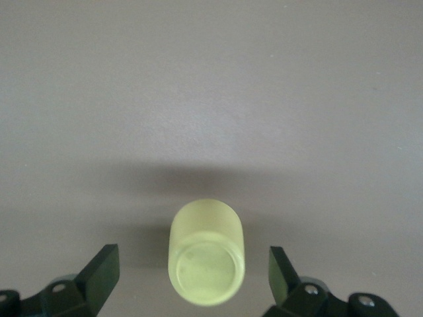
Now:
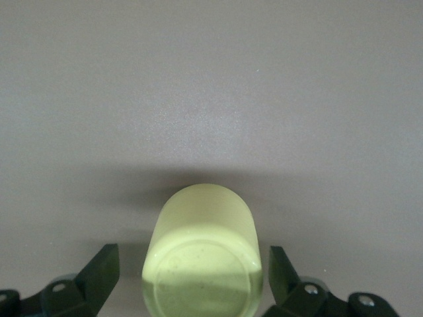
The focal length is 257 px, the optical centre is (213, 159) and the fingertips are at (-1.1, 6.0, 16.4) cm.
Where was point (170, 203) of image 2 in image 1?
[182, 213]
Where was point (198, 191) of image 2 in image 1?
[202, 206]
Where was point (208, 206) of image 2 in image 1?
[209, 218]
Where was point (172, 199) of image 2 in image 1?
[183, 210]
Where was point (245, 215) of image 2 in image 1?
[236, 225]
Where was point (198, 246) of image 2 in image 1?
[204, 246]
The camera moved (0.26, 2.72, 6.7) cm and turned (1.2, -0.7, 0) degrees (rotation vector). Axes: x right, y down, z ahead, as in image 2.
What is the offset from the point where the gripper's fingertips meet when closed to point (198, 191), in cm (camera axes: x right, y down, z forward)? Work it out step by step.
Same point in image 1: (202, 206)
Lens distortion: small
Corrected for the turn = (202, 206) rotated by (-1.2, 0.7, 0) degrees = (205, 212)
Disparity in y = 212 - 191 = 21 px
Pixels from centre = 212 - 159 = 53 px
Depth = (focal length * move down - pixels from centre * move ahead) / disparity = (257 * 2.72 - 53 * 6.7) / 21 = (699.04 - 355.1) / 21 = 343.94 / 21 = 16.4 cm
Right of the camera = (x - centre x) * depth / focal length = (198 - 213) * 16.4 / 257 = -1.0 cm
Down from the camera = (y - centre y) * depth / focal length = (191 - 159) * 16.4 / 257 = 2.0 cm
Offset = (right, down, depth) - fingertips = (-1.0, 2.0, 16.4) - (-1.1, 6.0, 16.4) = (0.1, -4.0, 0.0) cm
If I closed now, would that point be between the fingertips? no
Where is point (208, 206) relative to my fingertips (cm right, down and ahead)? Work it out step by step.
Same point in image 1: (209, 218)
Lens distortion: small
Corrected for the turn = (209, 218) rotated by (-1.2, 0.7, 0) degrees = (212, 224)
Disparity in y = 224 - 206 = 18 px
Pixels from centre = 224 - 159 = 65 px
Depth = (focal length * move down - pixels from centre * move ahead) / disparity = (257 * 2.72 - 65 * 6.7) / 18 = (699.04 - 435.5) / 18 = 263.54 / 18 = 14.6 cm
Right of the camera = (x - centre x) * depth / focal length = (208 - 213) * 14.6 / 257 = -0.3 cm
Down from the camera = (y - centre y) * depth / focal length = (206 - 159) * 14.6 / 257 = 2.7 cm
Offset = (right, down, depth) - fingertips = (-0.3, 2.7, 14.6) - (-1.1, 6.0, 16.4) = (0.8, -3.3, -1.8) cm
If I closed now, would that point be between the fingertips? no
